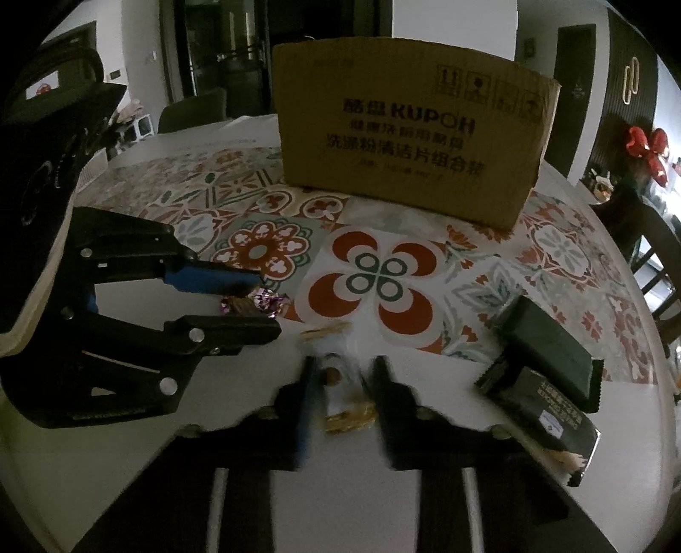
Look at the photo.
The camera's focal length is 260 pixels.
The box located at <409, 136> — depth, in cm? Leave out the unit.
17.3
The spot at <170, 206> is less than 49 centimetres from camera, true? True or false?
True
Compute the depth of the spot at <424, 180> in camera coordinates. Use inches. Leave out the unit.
7.8
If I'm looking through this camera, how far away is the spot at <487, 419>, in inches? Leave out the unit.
4.2
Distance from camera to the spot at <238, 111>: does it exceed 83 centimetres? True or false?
True
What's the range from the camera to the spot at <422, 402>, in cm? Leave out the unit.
11.5
